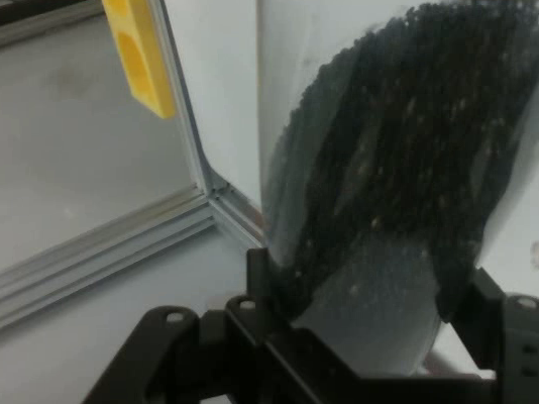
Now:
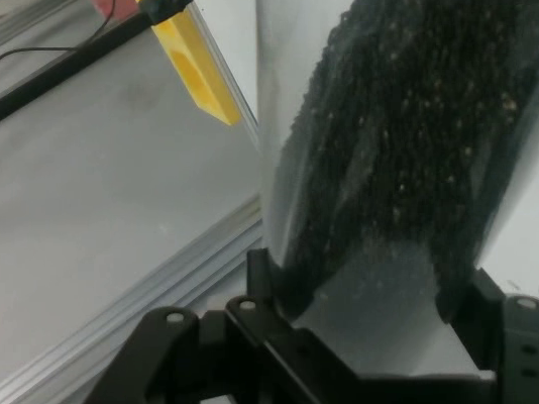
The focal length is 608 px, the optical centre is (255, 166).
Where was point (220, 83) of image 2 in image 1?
[162, 74]
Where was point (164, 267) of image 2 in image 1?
[62, 247]
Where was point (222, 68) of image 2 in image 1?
[168, 58]
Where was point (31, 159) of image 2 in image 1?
out of view
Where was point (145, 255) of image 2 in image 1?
[44, 235]
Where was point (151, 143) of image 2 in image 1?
[73, 129]
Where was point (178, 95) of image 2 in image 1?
[110, 88]
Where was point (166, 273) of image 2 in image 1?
[63, 254]
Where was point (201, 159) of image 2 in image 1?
[122, 153]
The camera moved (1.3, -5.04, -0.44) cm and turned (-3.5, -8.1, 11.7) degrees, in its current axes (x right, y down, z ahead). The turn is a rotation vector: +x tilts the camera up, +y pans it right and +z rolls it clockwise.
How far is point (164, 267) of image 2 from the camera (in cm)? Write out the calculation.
Match in image 1: (62, 247)
Lens distortion: small
With the camera's turn undone = (62, 247) rotated by (3.5, 8.1, -11.7) degrees = (169, 235)
Shift in y = 235 - 267 = -32 px
Pixels from centre = 235 - 166 = 69 px
Depth = (focal length * move down - pixels from centre * move ahead) / shift = (608 * (-5.04) - 69 * (-0.44)) / (-32) = (-3064.32 - (-30.36)) / (-32) = -3033.96 / (-32) = 94.8 cm
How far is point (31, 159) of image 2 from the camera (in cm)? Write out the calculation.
Match in image 1: out of view, so can't triangulate
Depth ~ 158.9 cm
